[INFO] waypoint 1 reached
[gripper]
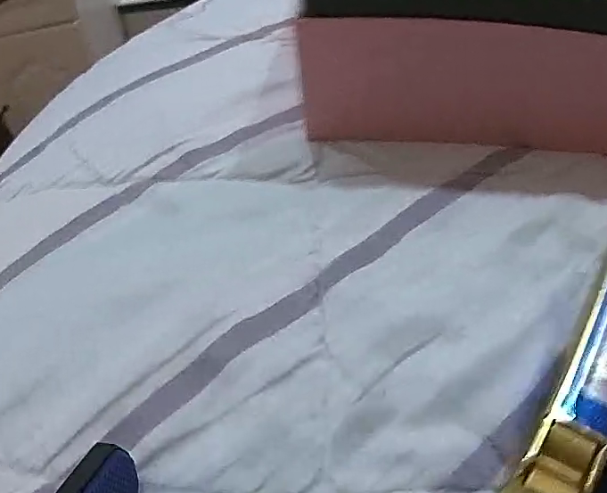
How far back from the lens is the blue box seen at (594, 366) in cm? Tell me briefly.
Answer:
10.0 cm from the camera.
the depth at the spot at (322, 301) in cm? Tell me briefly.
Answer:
Somewhere near 13.8 cm.
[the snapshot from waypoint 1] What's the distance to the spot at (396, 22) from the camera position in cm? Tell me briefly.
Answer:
Somewhere near 15.2 cm.
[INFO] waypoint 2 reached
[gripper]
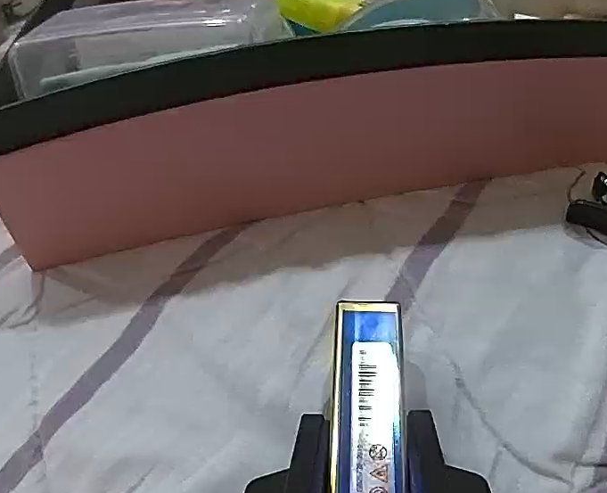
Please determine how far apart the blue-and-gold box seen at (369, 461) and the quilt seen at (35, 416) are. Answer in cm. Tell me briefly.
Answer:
Close to 9.0 cm.
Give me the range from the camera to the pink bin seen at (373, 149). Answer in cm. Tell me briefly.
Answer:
16.7 cm, roughly.
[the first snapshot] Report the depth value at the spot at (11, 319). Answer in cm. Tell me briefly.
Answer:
14.3 cm from the camera.
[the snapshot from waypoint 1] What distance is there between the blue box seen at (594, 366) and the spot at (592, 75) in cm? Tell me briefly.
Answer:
Around 10.1 cm, point to point.
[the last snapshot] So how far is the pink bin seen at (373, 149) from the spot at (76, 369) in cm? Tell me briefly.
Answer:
approx 10.9 cm
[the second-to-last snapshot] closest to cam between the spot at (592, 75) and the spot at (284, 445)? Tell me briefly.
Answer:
The spot at (284, 445) is nearer.
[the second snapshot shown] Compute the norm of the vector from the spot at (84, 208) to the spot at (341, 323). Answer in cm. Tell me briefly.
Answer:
About 9.0 cm apart.
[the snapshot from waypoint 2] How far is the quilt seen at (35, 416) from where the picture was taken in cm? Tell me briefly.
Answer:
The camera is 13.0 cm from the quilt seen at (35, 416).
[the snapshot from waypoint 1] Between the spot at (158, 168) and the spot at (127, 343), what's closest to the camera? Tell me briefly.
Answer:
The spot at (127, 343) sits closer.
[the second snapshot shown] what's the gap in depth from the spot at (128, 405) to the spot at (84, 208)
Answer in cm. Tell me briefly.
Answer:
About 2.9 cm.
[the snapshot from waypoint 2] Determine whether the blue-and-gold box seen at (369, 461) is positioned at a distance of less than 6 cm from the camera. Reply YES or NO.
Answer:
NO
